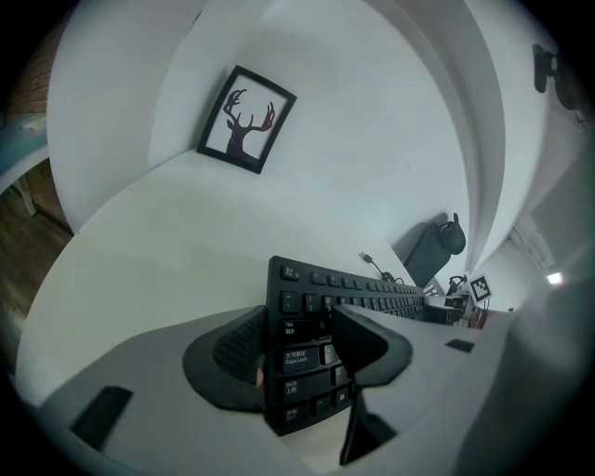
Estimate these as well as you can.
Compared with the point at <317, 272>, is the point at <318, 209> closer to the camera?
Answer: No
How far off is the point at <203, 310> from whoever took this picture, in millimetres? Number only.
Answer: 87
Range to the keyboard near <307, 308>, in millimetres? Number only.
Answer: 107
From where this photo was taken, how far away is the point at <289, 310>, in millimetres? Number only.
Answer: 102
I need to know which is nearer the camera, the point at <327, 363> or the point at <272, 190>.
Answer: point at <327, 363>
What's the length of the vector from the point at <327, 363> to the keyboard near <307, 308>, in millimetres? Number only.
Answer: 54
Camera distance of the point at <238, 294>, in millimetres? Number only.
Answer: 112
